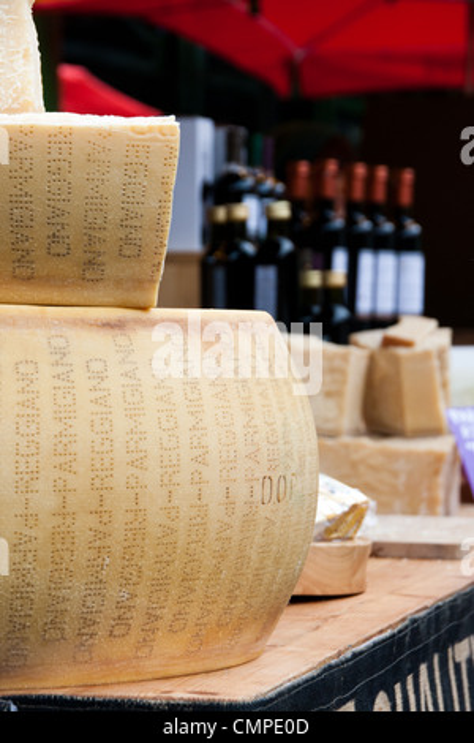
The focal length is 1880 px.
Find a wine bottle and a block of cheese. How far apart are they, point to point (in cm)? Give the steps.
Wine bottle: at (383, 248), depth ≈ 351.3 cm
Block of cheese: at (397, 471), depth ≈ 254.0 cm
Offset in the image plane ≈ 36.9 cm
Depth offset = 351.3 − 254.0 = 97.3 cm
Total distance = √(offset in the image plane² + depth offset²) = √(36.9² + 97.3²) = 104.1 cm
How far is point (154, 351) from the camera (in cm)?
171.1
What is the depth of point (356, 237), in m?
3.462
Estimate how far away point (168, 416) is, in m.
1.696
